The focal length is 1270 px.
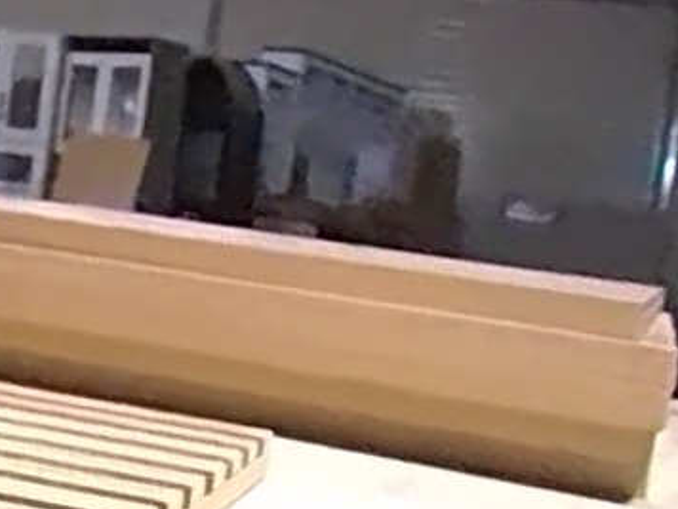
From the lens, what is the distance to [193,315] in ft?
2.420

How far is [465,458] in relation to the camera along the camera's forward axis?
71.3 cm

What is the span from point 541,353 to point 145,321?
0.774 feet

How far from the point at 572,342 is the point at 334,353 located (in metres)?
0.129

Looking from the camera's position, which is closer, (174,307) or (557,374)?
(557,374)

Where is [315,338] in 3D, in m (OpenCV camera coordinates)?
(-0.013, 0.047, 0.707)

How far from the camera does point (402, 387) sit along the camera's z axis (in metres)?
0.703

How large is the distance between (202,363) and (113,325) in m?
0.064

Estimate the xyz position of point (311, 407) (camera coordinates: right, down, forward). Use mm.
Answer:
(-16, 89, 740)

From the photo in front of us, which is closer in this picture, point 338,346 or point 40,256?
point 338,346

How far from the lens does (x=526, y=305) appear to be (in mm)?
680

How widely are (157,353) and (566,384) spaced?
0.804 ft

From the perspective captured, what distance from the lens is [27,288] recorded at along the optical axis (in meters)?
0.788

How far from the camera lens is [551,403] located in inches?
26.57

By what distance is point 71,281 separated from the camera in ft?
2.523

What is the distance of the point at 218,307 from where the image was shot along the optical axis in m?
0.729

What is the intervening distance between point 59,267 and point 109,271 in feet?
0.131

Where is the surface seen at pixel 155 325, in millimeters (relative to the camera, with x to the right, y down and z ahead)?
(-109, 42, 750)

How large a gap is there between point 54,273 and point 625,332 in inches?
13.49

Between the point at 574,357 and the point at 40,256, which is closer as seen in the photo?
the point at 574,357

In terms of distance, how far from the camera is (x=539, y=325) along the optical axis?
68.1 cm
